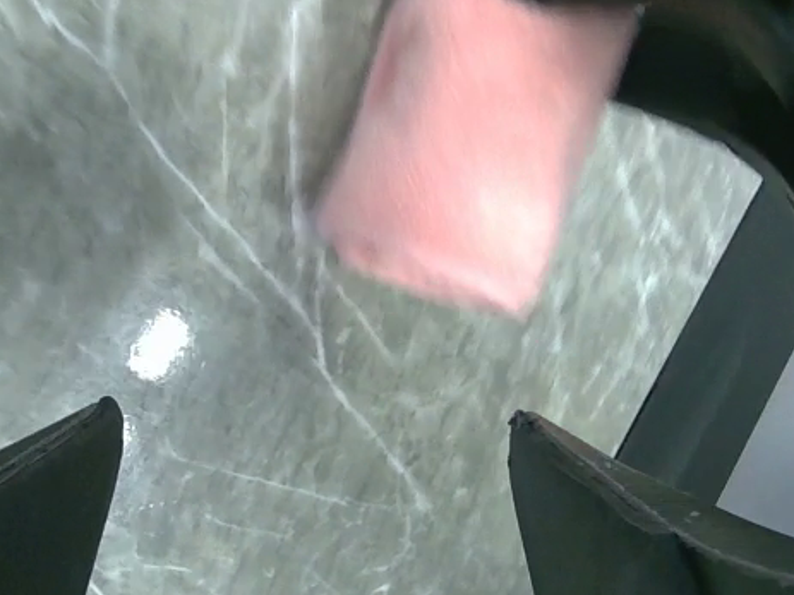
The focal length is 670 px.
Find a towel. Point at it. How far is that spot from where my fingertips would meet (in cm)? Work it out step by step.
Where the fingertips would meet: pixel (313, 423), depth ≈ 14.9 cm
Towel: pixel (489, 86), depth ≈ 22.3 cm
Ahead = object depth - fingertip depth = 22.3 - 14.9 = 7.4 cm
Right of the fingertips ≈ 5.6 cm
Down from the fingertips ≈ -10.4 cm
Total distance = √(ahead² + right² + down²) = √(7.4² + 5.6² + (-10.4)²) = 13.9 cm
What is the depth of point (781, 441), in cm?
50.6
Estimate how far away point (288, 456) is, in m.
0.304
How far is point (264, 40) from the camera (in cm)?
25.9
